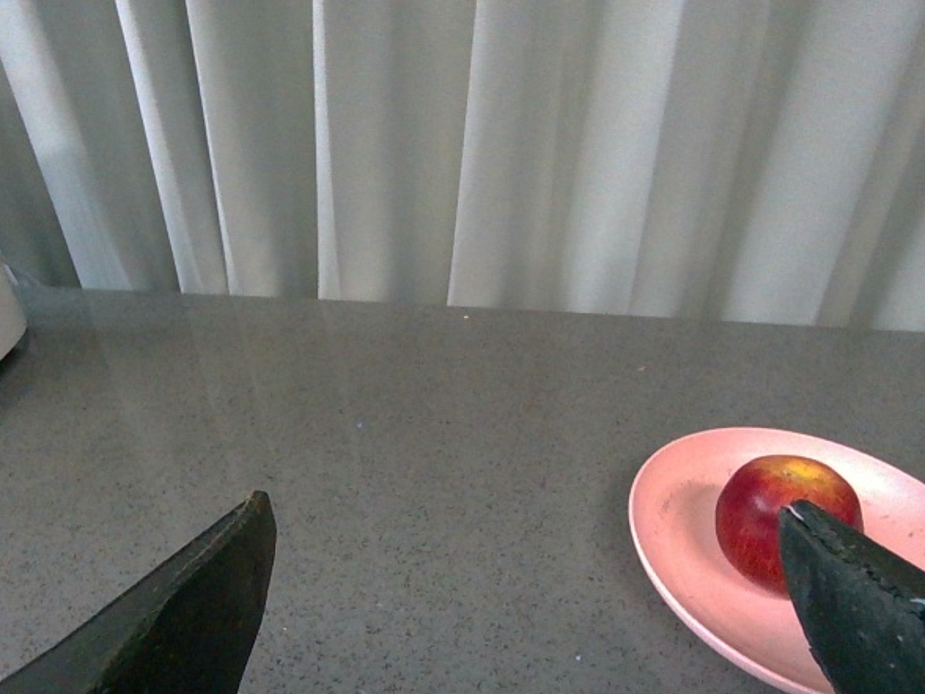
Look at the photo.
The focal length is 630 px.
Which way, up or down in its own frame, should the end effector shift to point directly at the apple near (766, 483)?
down
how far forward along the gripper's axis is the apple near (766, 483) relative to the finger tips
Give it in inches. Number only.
8.2
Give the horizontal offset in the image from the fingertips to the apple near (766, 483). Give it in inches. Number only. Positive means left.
-6.6
